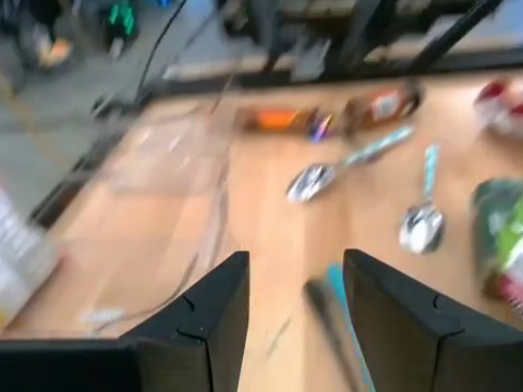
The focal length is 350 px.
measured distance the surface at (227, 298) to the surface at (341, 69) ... 24.6 inches
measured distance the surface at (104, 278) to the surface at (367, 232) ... 10.2 inches
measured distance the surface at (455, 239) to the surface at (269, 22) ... 9.9 inches
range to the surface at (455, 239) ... 12.6 inches
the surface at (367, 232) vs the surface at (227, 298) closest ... The surface at (227, 298)
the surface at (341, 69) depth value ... 24.7 inches
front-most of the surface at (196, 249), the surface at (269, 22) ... The surface at (269, 22)
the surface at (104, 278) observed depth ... 13.4 inches
